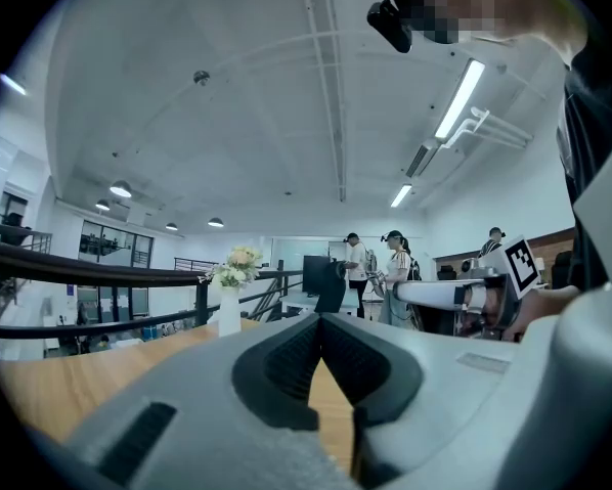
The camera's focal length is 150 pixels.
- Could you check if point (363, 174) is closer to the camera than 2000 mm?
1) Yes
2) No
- 2)
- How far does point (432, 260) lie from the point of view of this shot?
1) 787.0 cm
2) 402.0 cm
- 2)
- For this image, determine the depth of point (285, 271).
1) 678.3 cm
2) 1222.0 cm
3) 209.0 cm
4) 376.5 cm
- 3)
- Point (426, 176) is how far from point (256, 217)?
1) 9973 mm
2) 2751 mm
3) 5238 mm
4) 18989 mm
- 3)
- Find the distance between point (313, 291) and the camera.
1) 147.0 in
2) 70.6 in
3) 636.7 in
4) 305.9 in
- 2)
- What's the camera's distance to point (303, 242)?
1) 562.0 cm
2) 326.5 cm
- 1)
